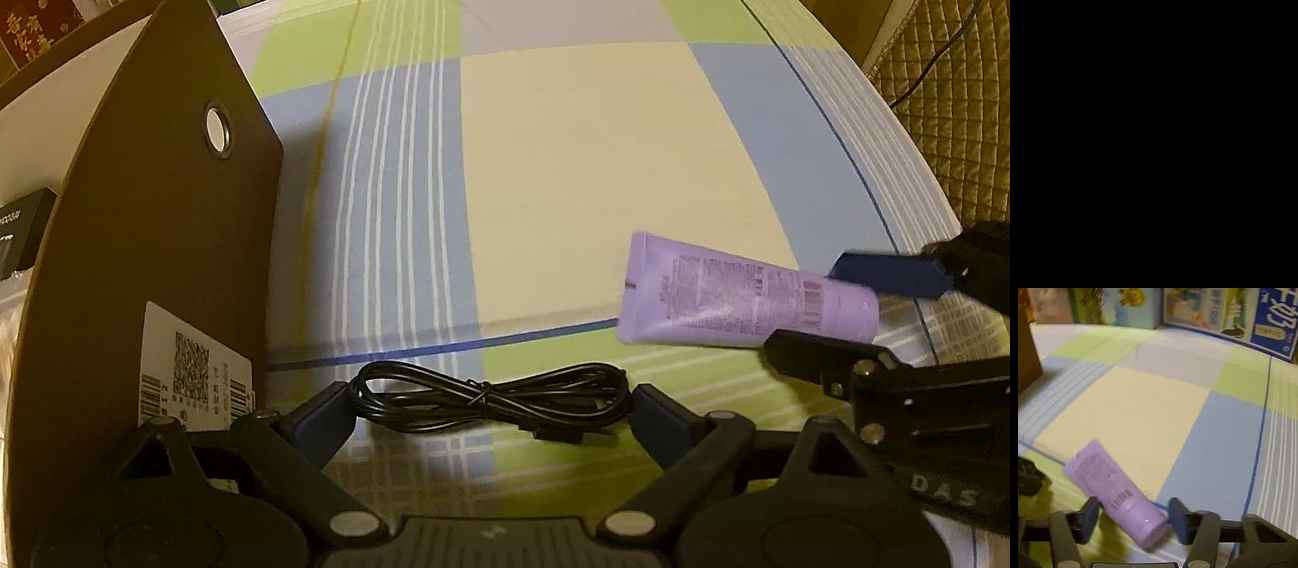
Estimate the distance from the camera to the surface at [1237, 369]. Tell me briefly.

32.5 cm from the camera.

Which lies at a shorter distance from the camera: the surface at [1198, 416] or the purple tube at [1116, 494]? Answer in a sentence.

I'd say the purple tube at [1116, 494].

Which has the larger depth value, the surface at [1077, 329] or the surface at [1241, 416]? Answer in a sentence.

The surface at [1077, 329] is the more distant one.

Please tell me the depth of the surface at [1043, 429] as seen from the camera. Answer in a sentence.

The depth is 22.6 cm.

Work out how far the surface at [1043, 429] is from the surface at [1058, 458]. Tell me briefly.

Best guess: 5.1 cm.

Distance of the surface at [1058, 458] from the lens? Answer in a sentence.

It's about 19.9 cm away.

